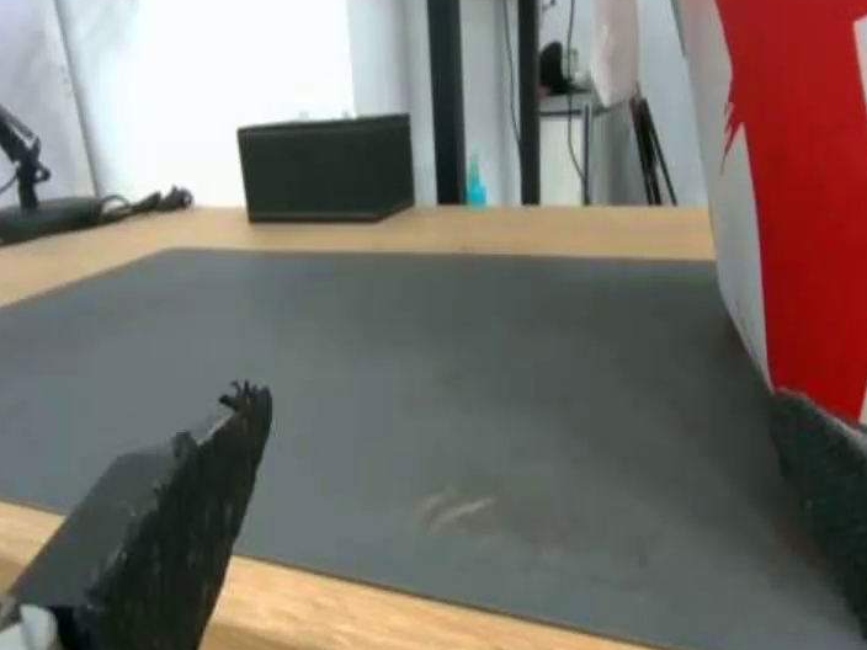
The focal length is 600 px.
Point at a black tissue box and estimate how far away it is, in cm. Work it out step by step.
Position in the image: (309, 171)
Edge pixels: (243, 178), (411, 165)
Apparent size = sqrt((411 - 243)^2 + (178 - 165)^2) = 169 px
Real size: about 22.7 cm
Distance from the camera = focal length * real size / apparent size = 600 * 22.7 / 169 = 80.6 cm
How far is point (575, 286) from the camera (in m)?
0.494
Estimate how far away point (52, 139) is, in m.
1.025
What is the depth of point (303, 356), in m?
0.402
